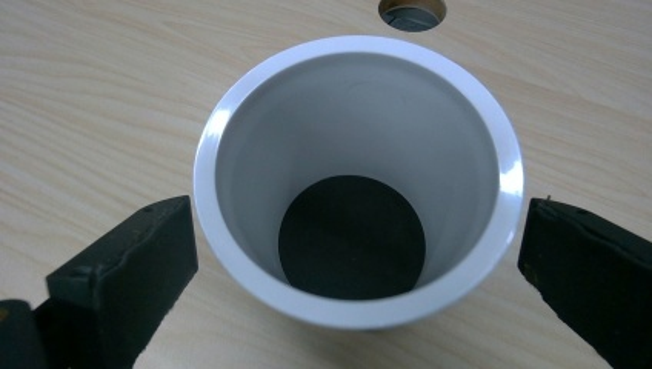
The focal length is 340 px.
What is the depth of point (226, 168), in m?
0.122
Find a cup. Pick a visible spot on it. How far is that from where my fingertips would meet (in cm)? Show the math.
Where the fingertips would meet: pixel (351, 203), depth: about 11.2 cm
Cup: pixel (357, 177), depth: about 18.7 cm
Forward = object depth - fingertip depth = 18.7 - 11.2 = 7.5 cm
Right of the fingertips: about 0.9 cm
Down from the fingertips: about -1.0 cm
Total distance = sqrt(forward^2 + right^2 + down^2) = sqrt(7.5^2 + 0.9^2 + (-1.0)^2) = 7.6 cm
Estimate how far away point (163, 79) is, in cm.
23.5
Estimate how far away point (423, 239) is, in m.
0.172
